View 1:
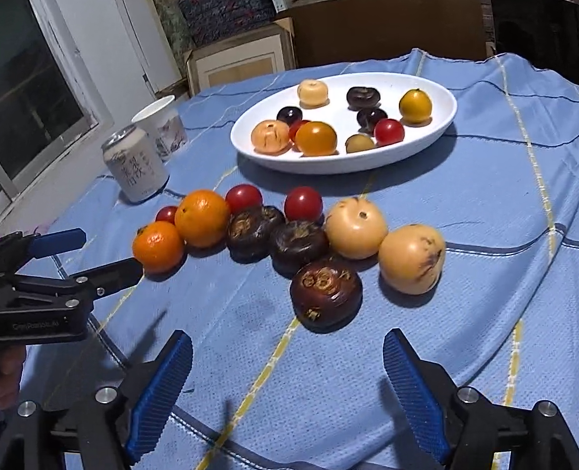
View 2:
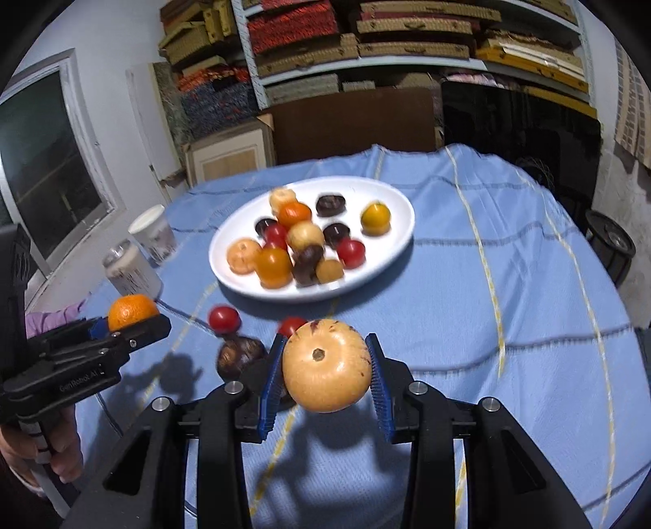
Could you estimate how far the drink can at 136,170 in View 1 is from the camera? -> 32.9 cm
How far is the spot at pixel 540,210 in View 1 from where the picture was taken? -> 17.5 cm
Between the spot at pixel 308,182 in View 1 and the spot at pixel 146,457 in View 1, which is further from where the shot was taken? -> The spot at pixel 308,182 in View 1
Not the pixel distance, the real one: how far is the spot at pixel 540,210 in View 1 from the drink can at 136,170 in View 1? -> 41.0 cm
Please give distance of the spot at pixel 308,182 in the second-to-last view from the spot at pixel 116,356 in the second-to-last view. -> 22.3 cm
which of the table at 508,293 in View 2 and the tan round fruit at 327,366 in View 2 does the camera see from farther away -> The table
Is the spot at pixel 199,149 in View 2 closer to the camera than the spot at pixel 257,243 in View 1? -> No
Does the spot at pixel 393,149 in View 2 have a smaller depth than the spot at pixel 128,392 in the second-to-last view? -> No
